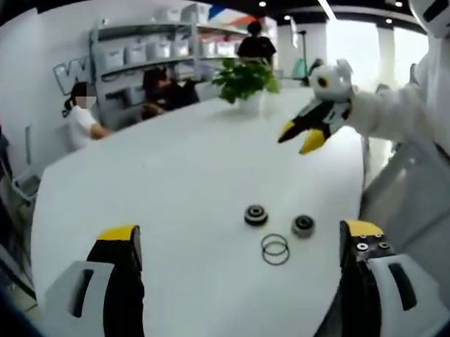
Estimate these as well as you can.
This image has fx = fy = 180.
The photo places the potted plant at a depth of 32.7 inches.
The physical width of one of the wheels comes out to 1.6 inches.
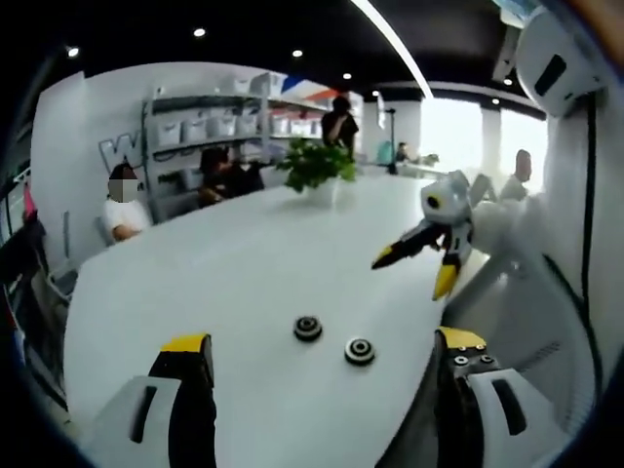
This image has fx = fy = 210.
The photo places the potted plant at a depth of 32.7 inches.
